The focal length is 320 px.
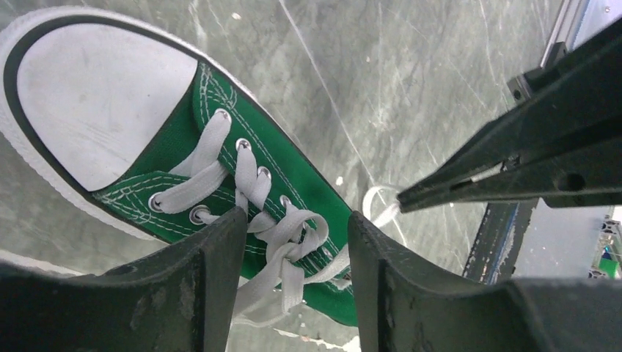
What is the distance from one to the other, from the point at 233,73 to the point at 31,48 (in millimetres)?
95

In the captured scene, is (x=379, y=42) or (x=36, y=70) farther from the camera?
(x=379, y=42)

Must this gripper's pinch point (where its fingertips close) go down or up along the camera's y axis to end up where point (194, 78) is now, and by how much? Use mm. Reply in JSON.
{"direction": "up", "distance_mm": 61}

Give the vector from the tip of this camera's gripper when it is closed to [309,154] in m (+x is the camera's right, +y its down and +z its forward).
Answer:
(0.006, -0.034, 0.076)

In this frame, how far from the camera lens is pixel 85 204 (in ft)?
0.413

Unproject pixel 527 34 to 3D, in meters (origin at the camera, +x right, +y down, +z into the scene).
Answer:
(0.275, -0.182, 0.396)

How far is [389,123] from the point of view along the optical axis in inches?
10.57

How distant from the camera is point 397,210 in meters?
0.286

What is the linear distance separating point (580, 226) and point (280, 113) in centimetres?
68.2

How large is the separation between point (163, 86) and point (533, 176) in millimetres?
161

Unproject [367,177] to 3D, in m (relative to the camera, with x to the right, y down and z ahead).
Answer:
(0.047, -0.001, 0.261)

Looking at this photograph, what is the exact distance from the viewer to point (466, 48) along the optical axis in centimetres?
32.2

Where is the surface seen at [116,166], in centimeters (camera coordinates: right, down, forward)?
(-7.6, -0.4, 12.4)

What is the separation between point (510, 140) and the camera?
13.7cm

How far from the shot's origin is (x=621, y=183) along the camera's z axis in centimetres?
11.2

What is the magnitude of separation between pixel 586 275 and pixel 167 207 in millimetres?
851

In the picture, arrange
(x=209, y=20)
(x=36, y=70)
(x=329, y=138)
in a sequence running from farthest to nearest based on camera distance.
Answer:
(x=329, y=138), (x=209, y=20), (x=36, y=70)

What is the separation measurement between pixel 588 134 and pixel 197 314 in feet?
0.489

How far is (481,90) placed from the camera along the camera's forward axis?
347 mm

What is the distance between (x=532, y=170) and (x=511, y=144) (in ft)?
0.045

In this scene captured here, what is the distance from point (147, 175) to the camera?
129mm

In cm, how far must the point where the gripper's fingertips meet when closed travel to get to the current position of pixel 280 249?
1.9

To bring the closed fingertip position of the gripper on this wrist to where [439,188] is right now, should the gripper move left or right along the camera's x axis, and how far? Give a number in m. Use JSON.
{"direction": "right", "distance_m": 0.073}

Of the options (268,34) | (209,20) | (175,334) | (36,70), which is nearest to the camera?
(175,334)

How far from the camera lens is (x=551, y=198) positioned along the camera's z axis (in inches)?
6.88

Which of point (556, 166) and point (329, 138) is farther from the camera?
point (329, 138)
